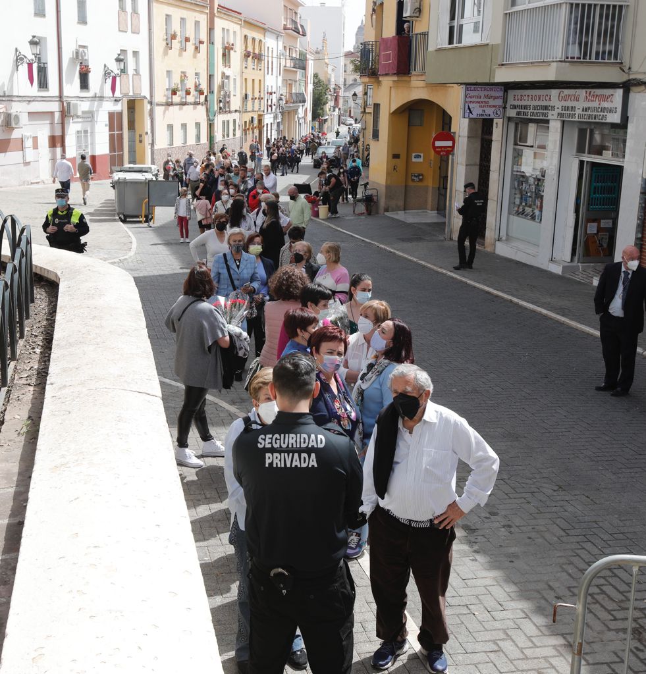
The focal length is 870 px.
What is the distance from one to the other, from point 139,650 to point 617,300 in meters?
8.82

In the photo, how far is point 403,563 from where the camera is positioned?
474 centimetres

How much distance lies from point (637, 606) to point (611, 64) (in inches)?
500

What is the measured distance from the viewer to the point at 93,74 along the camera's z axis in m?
42.8

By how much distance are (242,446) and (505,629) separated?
2.41 m

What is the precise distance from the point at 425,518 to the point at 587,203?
15.2 metres

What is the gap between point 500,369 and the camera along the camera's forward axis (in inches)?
450

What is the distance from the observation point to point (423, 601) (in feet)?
15.6

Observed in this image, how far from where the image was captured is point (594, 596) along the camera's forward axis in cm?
568

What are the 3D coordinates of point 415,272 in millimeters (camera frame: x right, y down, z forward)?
(2050, -1428, 19391)

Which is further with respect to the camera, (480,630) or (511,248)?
(511,248)

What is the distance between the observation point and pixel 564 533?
6.66 m

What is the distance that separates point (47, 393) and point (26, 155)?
35.3m

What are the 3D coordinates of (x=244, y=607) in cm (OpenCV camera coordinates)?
(-41, 142, 458)

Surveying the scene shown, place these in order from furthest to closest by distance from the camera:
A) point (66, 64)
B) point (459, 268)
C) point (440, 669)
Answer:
1. point (66, 64)
2. point (459, 268)
3. point (440, 669)

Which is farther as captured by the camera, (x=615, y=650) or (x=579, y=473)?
(x=579, y=473)

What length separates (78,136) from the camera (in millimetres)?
41531

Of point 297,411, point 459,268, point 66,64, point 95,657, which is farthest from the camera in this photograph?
point 66,64

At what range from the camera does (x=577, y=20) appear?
16.4 meters

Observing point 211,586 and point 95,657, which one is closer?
point 95,657

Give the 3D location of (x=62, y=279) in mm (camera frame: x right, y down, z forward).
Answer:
(-2241, -495, 7492)

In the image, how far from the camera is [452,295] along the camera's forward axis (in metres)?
16.7

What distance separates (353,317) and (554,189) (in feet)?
39.9
